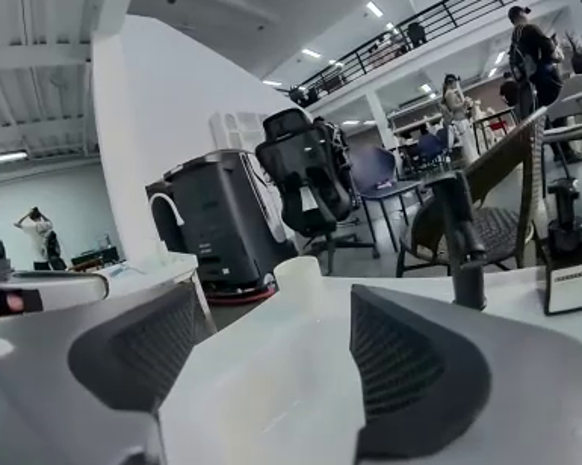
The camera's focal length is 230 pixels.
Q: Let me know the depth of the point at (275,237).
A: 1736 mm.
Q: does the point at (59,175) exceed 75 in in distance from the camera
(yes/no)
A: Yes.
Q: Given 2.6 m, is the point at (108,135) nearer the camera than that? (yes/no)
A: Yes.
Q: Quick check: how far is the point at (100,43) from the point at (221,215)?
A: 1725 mm.
